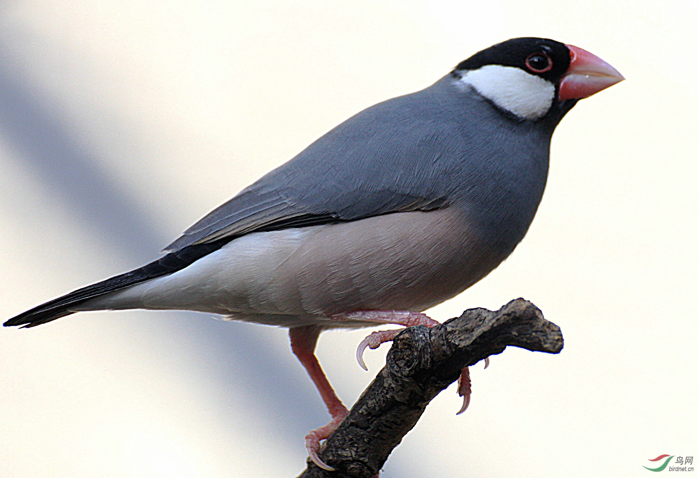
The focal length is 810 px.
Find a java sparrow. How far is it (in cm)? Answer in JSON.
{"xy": [373, 213], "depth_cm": 17.5}
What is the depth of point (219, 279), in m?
0.176
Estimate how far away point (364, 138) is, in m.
0.185
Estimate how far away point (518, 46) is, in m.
0.193
